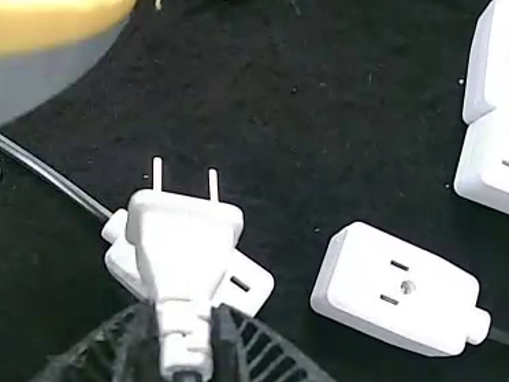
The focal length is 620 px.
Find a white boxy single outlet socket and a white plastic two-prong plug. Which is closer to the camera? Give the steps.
White boxy single outlet socket: pixel (394, 289), depth ≈ 19.7 cm
White plastic two-prong plug: pixel (182, 234), depth ≈ 12.7 cm
Comparison: 12.7 < 19.7
Answer: white plastic two-prong plug
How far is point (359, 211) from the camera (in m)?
0.223
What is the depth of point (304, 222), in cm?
22.0
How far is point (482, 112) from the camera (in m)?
0.224
